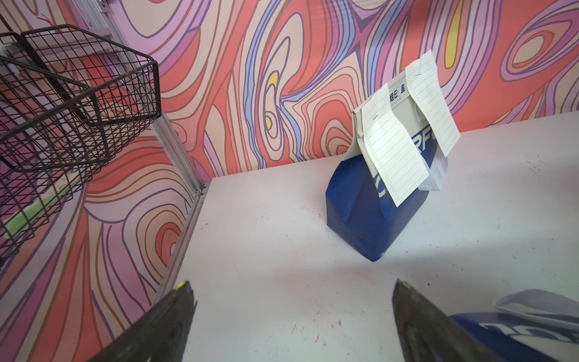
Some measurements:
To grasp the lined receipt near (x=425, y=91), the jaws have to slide right.
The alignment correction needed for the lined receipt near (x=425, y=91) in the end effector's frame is 20cm to the right and 6cm up.
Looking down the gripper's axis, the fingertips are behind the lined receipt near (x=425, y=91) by 27cm.
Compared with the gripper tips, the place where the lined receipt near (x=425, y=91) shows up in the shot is higher.
